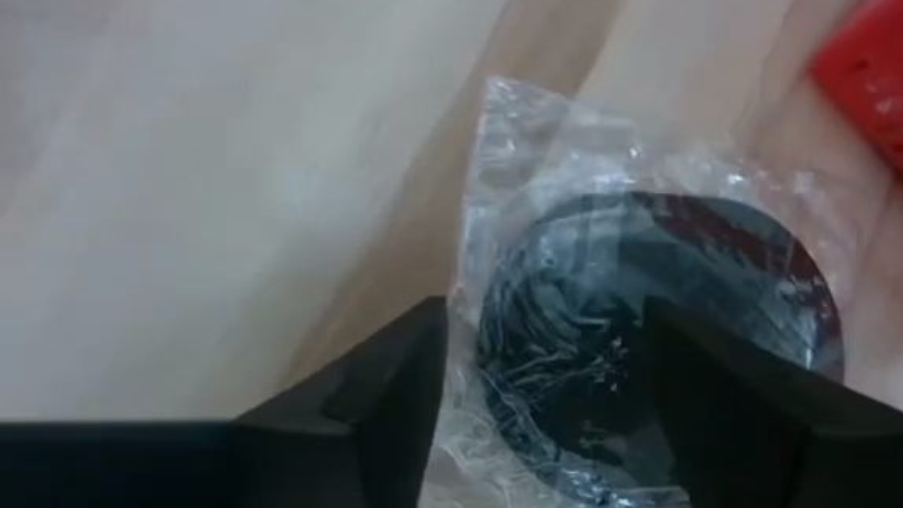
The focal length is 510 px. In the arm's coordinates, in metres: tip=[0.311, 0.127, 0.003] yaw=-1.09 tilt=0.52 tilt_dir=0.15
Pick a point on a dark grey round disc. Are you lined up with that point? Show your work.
Dark grey round disc: at (614, 272)
Going straight down, the gripper lands at: (538, 316)
Error right in the picture ≈ 0.019 m
Error up in the picture ≈ 0.010 m
Picture right, in the arm's axes = (cos(yaw), sin(yaw)) = (cos(-1.09), sin(-1.09)) = (0.462, -0.887)
Picture up, in the arm's axes = (-sin(yaw), cos(yaw)) = (0.887, 0.462)
Move = error right · picture right + error up · picture up = 0.019 · (0.462, -0.887) + 0.010 · (0.887, 0.462) = (0.018, -0.012) m
Target = tip + move = (0.311, 0.127) + (0.018, -0.012) = (0.329, 0.115) m
Distance to move = √(0.018² + (-0.012)²) = 0.022 m
Lined up (within 0.02 m)? 0.022 ≥ 0.02, so no
